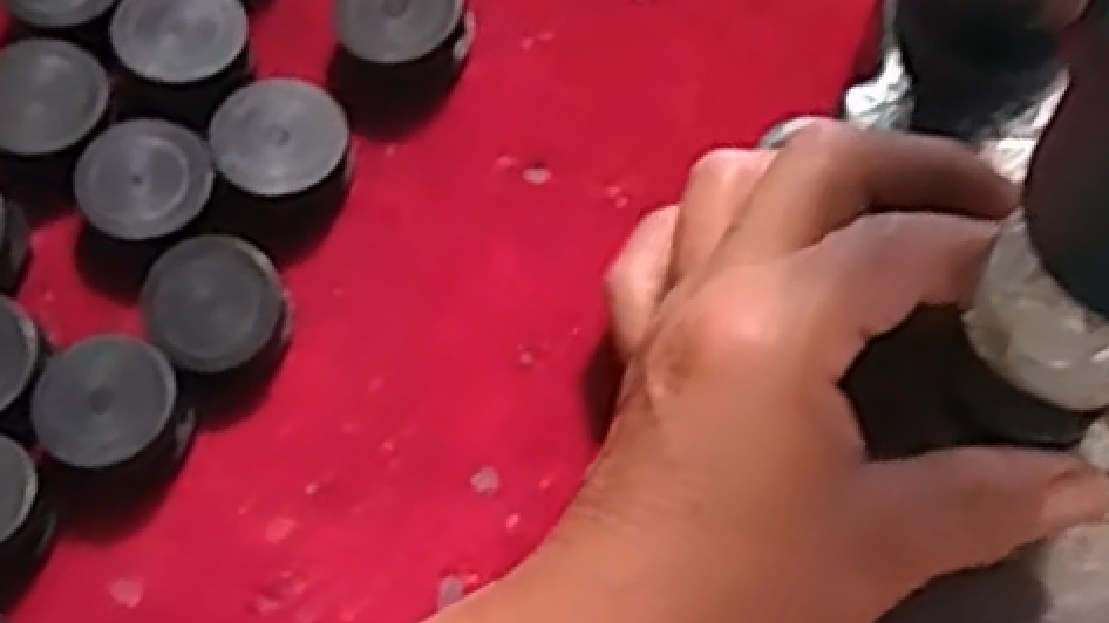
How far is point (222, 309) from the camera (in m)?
0.344
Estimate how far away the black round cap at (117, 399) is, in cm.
34.6
